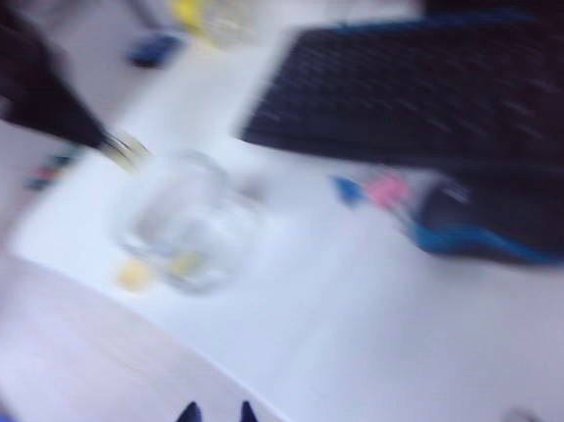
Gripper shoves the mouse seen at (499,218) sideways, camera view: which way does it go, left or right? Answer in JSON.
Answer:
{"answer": "right"}
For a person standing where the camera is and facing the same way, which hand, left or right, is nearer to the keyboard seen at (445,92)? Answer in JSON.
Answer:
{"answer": "right"}
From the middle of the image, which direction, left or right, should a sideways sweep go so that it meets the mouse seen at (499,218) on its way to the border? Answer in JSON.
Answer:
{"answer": "right"}
